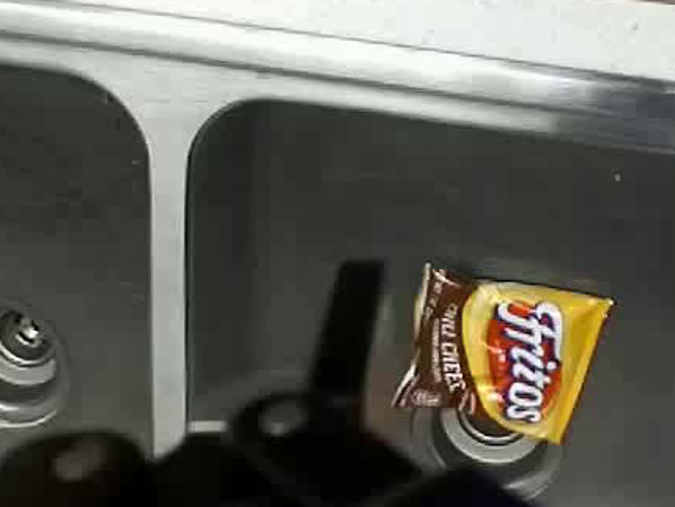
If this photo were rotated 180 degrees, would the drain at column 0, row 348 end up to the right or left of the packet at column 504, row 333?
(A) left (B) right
(B) right

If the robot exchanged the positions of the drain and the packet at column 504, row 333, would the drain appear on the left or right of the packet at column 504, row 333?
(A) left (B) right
(B) right

